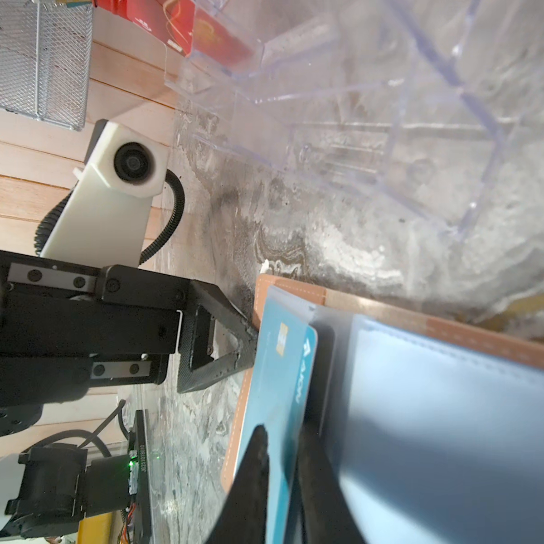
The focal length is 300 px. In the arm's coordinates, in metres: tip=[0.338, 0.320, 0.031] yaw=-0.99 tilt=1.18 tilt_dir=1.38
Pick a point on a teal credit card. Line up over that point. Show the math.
Teal credit card: pixel (286, 337)
Going straight down, the gripper lands at: (287, 441)
Offset right in the picture ≈ -0.005 m
Offset up in the picture ≈ 0.030 m
Picture right, in the arm's axes = (cos(yaw), sin(yaw)) = (cos(-0.99), sin(-0.99)) = (0.549, -0.836)
Picture up, in the arm's axes = (-sin(yaw), cos(yaw)) = (0.836, 0.549)
Move = offset right * picture right + offset up * picture up = -0.005 * (0.549, -0.836) + 0.030 * (0.836, 0.549) = (0.022, 0.021) m
New position = tip + move = (0.338, 0.320) + (0.022, 0.021) = (0.360, 0.341) m
Distance to move = sqrt(0.022^2 + 0.021^2) = 0.030 m
Lined up already (within 0.02 m)? 0.030 >= 0.02, so no
